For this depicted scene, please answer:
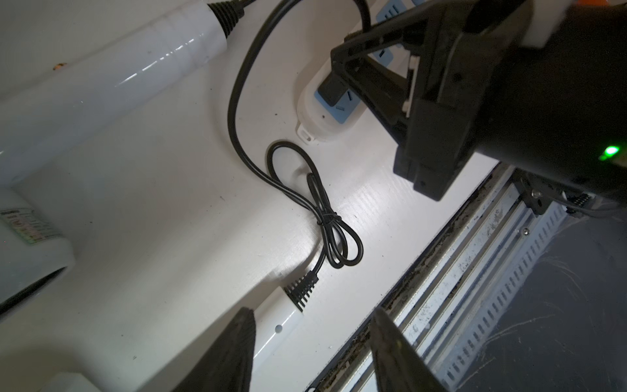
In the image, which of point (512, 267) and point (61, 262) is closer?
point (61, 262)

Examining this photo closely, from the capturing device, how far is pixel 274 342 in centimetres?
19.1

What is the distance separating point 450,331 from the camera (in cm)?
26.1

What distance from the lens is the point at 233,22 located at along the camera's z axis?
170 mm

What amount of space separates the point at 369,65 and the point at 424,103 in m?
0.07

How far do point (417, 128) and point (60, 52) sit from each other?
0.777ft

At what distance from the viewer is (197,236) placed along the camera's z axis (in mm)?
179

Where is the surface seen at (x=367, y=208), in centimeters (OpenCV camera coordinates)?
(5.7, 1.3, 22.7)

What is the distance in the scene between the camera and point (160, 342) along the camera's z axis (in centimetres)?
17.3

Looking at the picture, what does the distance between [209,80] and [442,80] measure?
168 millimetres

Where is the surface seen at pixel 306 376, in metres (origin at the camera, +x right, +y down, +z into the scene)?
(-0.006, 0.166, 0.213)

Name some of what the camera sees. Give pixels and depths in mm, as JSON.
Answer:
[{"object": "black plug", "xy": [334, 90], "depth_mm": 182}]

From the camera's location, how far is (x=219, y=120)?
0.18 metres

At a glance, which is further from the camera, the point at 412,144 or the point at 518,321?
the point at 518,321

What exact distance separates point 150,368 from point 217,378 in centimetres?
16.7

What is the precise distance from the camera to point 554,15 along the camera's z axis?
69mm

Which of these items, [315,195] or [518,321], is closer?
[315,195]

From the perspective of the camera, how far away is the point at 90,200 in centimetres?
15.7
